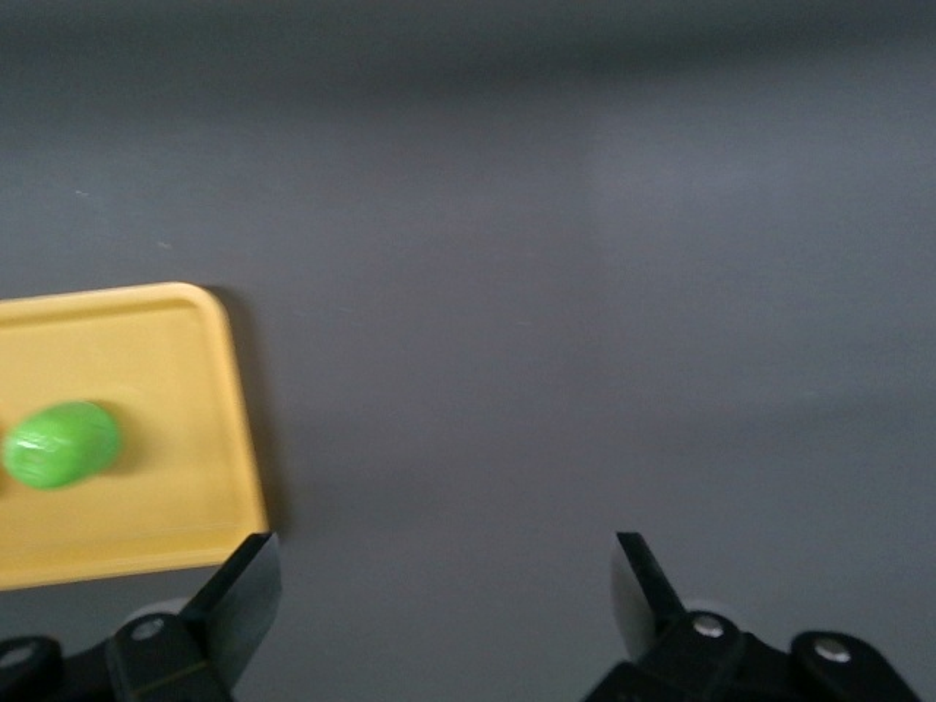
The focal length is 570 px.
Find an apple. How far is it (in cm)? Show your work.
Position in the image: (60, 443)
Edges: (47, 409), (75, 481)
Size in pixels = √((75 − 47)² + (481 − 409)²) = 77 px
Physical size ≈ 7.0 cm
Depth = focal length × physical size / size in pixels = 570 × 7.0 / 77 = 51.8 cm
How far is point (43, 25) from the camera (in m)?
0.477
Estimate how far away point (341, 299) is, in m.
0.525
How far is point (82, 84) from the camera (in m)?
0.485
